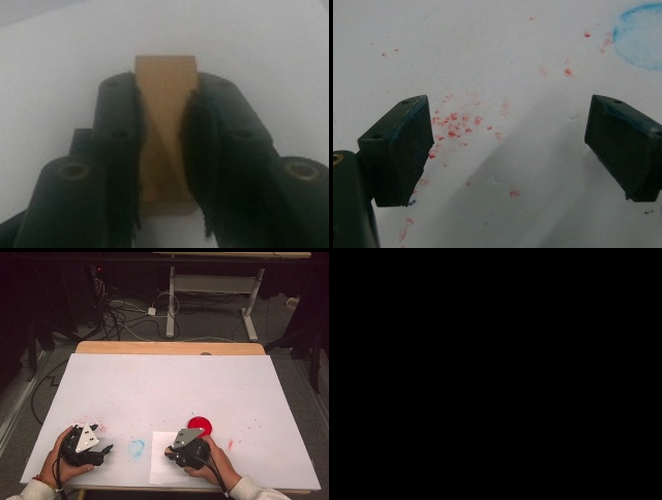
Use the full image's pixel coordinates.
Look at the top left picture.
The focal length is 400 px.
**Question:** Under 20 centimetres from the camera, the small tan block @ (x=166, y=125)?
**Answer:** yes

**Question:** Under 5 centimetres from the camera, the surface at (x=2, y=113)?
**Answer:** no

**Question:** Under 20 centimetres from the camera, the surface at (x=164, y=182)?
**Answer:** yes

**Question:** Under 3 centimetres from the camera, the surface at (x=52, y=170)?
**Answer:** no

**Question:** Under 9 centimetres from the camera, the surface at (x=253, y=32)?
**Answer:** no

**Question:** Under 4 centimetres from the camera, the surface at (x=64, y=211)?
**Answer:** no

